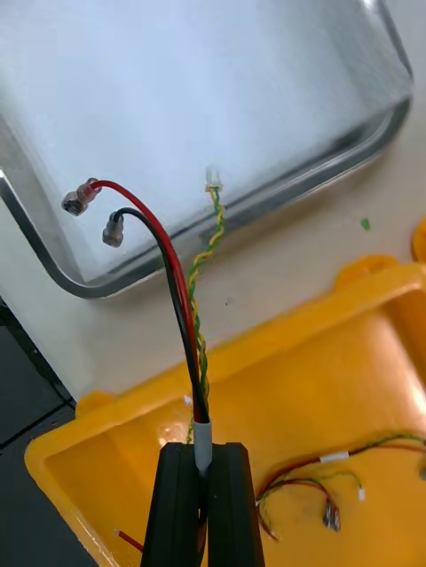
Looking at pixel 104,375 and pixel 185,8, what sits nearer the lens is pixel 185,8.
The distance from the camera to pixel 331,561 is 30.6 centimeters.
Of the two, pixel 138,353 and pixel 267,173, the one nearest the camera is pixel 267,173.
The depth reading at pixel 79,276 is 25.1 centimeters.
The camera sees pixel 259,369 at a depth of 27.3 centimeters.
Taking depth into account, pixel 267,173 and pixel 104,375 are 21.1 centimeters apart.
